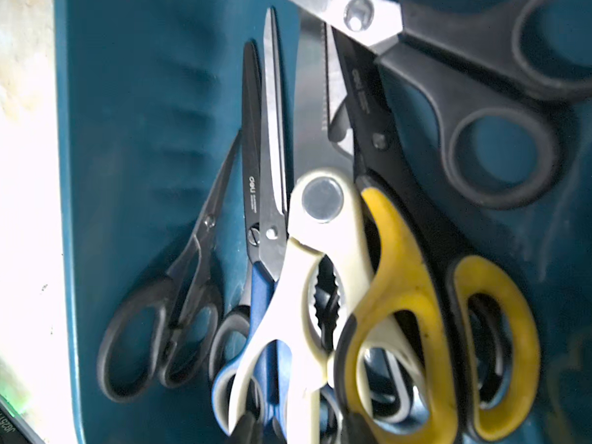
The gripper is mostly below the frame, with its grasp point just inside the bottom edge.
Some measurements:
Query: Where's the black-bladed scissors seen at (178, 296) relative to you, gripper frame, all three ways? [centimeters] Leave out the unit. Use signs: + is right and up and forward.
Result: (-4.6, 0.4, 5.9)
